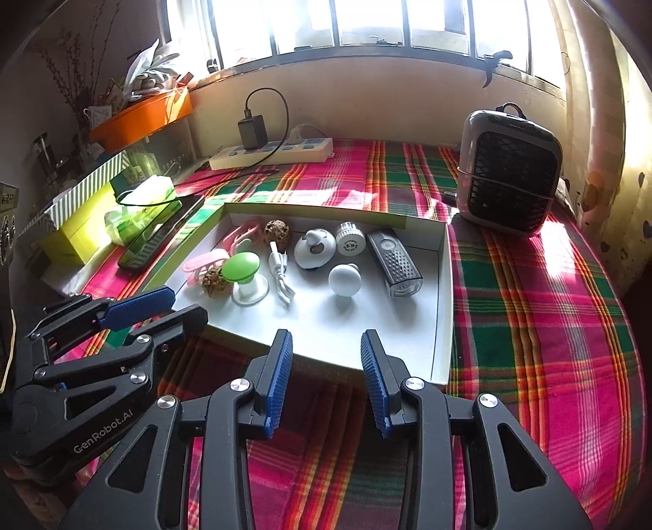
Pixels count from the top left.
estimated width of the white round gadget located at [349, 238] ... 2.5 cm
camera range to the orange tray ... 32.4 cm
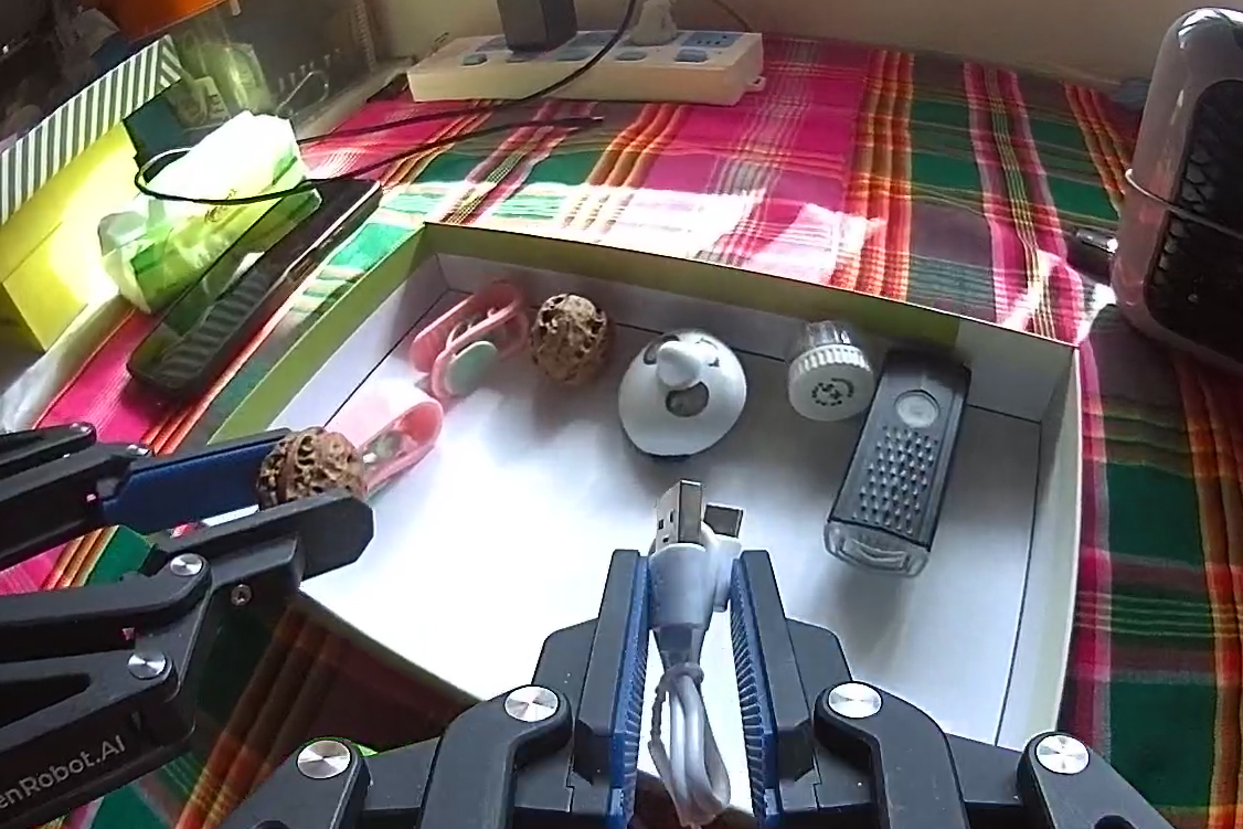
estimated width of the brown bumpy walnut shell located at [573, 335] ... 2.6 cm
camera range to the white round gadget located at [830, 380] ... 19.1 cm
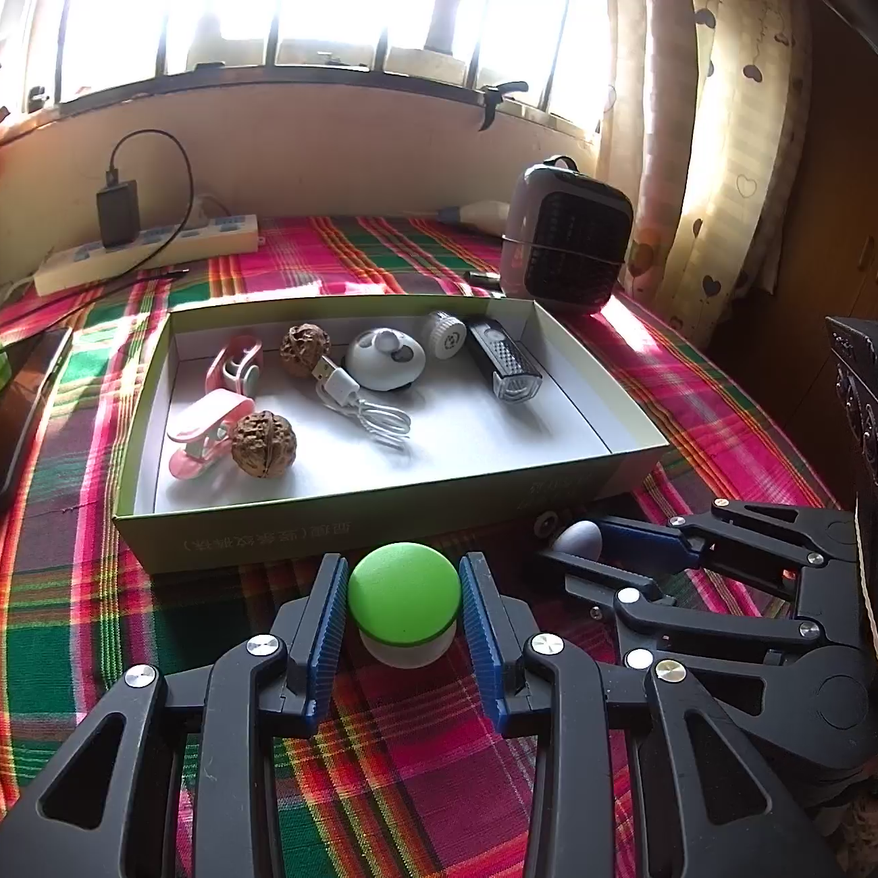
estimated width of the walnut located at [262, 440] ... 2.6 cm
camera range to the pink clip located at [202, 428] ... 15.3 cm
